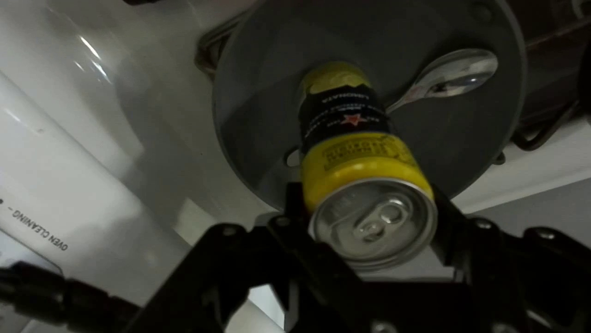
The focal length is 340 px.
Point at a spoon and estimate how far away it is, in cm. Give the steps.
Pixel: (457, 76)
Opposite edges: (433, 61), (446, 97)
Apparent size = √((446 − 433)² + (97 − 61)²) = 38 px
Real size ≈ 2.9 cm
Distance from the camera = focal length × real size ÷ apparent size = 340 × 2.9 ÷ 38 = 25.9 cm
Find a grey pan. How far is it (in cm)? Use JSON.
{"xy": [453, 135], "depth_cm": 26.7}
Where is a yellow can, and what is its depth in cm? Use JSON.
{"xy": [356, 135], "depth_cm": 15.0}
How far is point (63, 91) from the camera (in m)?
0.26
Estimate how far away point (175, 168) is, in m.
0.33
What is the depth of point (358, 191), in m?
0.13
